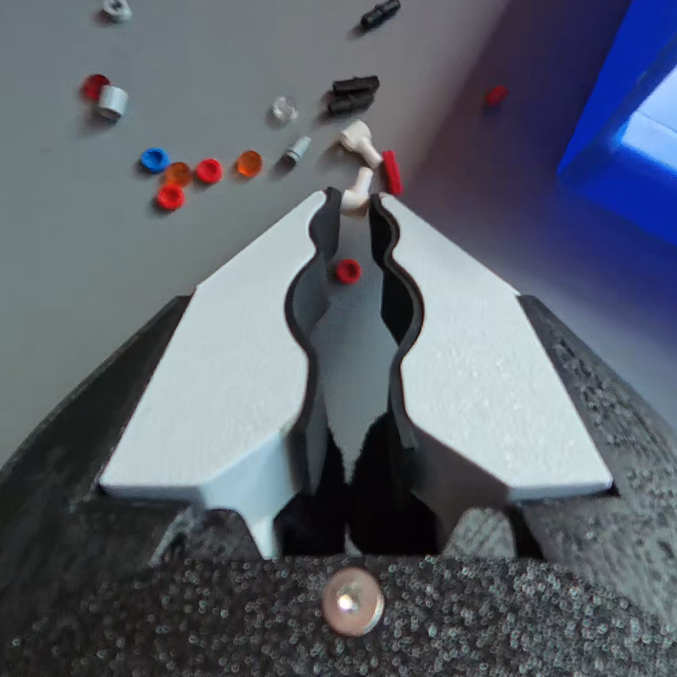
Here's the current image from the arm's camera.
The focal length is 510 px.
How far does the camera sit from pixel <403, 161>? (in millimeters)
166 mm
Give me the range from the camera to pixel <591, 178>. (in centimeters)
13.2 cm
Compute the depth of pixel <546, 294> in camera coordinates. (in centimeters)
16.6 cm
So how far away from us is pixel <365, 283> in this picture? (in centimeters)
16.1 cm
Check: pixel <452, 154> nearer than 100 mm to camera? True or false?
false
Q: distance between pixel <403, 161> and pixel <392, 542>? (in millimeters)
118 mm
